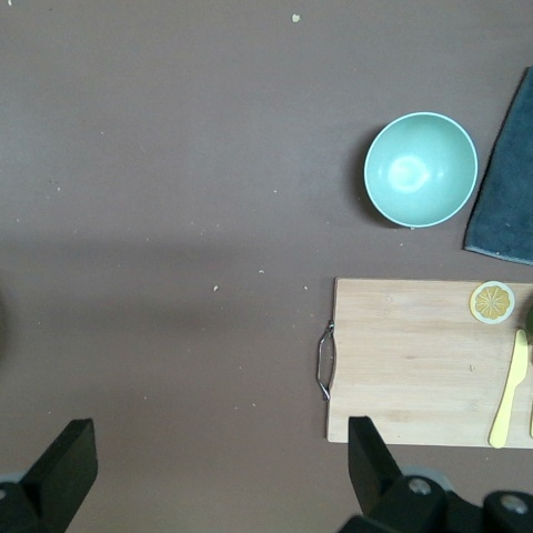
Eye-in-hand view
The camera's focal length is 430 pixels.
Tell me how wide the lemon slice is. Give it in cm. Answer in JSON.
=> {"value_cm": 6.0}
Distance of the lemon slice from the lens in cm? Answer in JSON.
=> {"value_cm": 56.8}
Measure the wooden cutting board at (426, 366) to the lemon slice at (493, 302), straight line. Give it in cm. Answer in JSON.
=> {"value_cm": 12.3}
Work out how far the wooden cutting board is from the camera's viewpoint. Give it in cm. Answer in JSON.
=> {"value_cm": 58.8}
